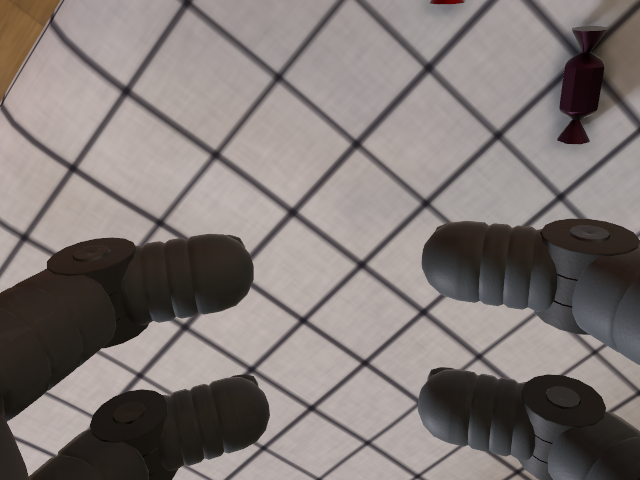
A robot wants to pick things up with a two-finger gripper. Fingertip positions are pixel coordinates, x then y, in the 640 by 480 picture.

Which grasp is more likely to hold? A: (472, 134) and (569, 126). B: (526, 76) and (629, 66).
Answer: B

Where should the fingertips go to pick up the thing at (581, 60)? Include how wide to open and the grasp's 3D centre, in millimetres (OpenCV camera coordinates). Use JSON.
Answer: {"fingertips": [[532, 87], [620, 82]], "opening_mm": 37, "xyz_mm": [109, -66, 234]}

